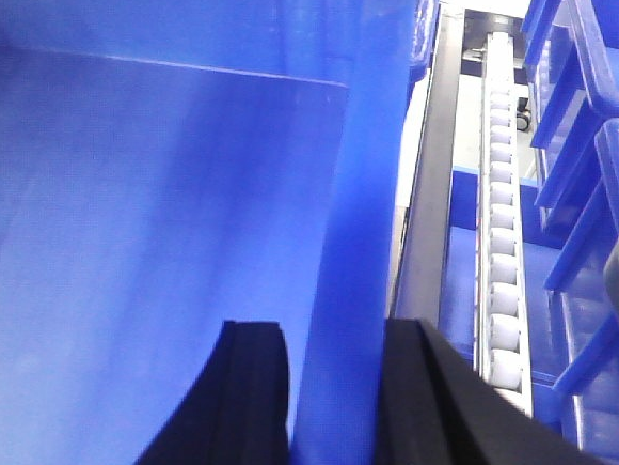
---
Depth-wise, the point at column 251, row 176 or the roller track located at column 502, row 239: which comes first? point at column 251, row 176
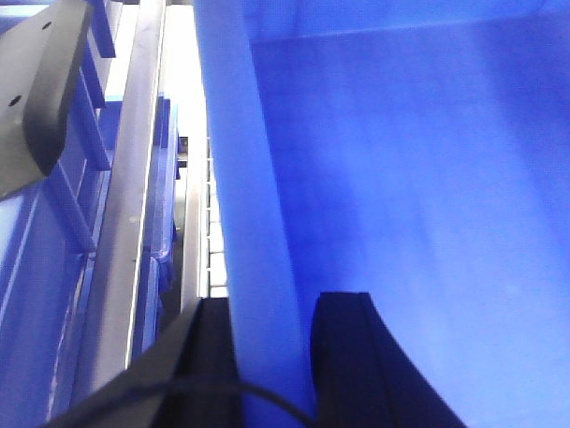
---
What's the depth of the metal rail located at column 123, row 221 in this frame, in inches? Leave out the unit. 16.0
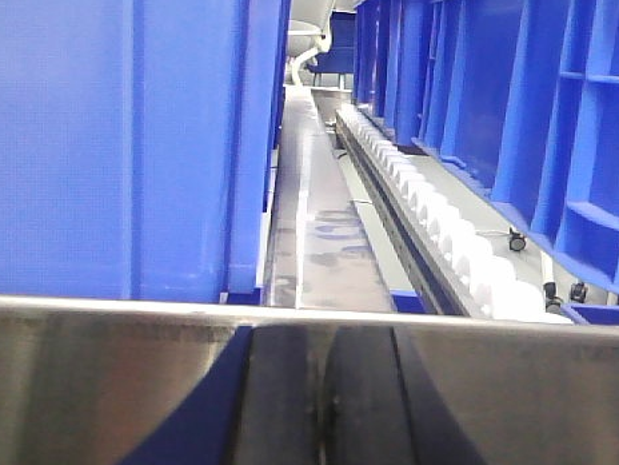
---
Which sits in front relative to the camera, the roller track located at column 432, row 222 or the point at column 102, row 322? point at column 102, row 322
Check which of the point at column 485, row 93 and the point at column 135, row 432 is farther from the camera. point at column 485, row 93
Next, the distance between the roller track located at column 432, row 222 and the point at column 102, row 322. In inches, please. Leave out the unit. 12.3
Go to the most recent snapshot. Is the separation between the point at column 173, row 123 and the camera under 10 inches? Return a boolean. True
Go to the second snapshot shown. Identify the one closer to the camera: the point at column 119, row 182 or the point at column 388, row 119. point at column 388, row 119
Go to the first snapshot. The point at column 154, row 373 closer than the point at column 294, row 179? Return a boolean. True
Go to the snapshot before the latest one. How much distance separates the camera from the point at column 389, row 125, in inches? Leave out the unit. 11.6
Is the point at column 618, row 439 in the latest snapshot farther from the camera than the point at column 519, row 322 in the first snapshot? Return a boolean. False
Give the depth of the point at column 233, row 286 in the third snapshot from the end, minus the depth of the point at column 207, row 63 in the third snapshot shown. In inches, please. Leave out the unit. 3.1
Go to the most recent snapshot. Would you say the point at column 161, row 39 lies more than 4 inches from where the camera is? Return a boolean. True
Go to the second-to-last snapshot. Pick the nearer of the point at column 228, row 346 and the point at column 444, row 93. point at column 228, row 346
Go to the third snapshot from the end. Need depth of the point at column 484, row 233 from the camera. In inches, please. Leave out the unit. 21.0
